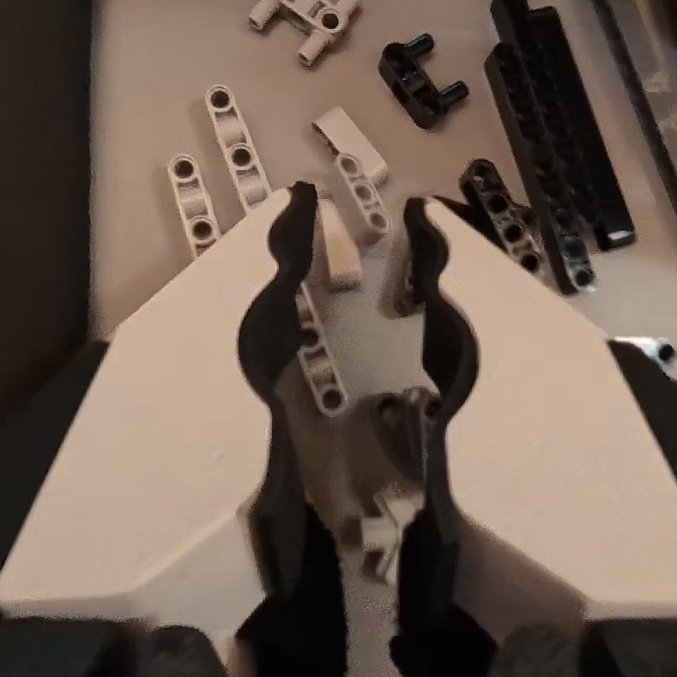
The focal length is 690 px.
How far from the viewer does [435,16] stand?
185 mm

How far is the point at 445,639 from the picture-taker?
170 millimetres

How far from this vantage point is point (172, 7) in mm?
178

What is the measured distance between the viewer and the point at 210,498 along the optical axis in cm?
7.5

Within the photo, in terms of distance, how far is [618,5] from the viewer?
18.3cm

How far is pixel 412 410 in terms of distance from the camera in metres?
0.164

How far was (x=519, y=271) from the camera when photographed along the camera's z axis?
0.351 ft
